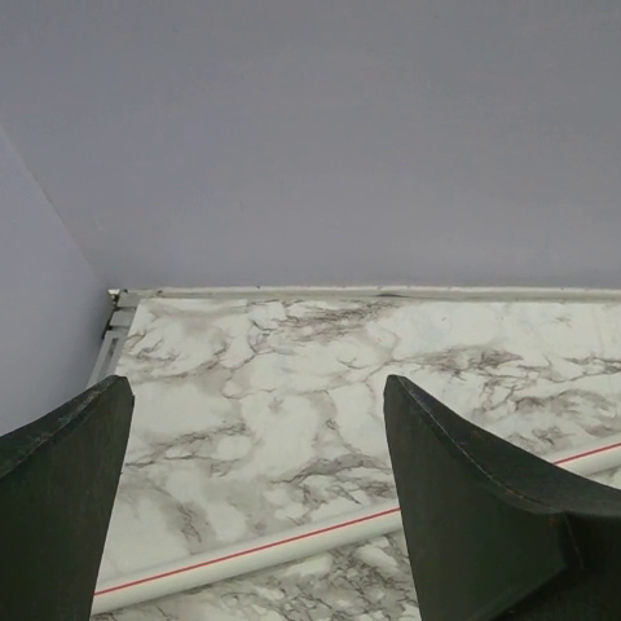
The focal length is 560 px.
how far is the white pipe located at <215, 566> in front of gripper along the direction its pointing
Answer in cm. 6.2 cm
How far left or right of the fingertips is the white pipe located at <215, 566> (cm)? 5.0 cm to the left
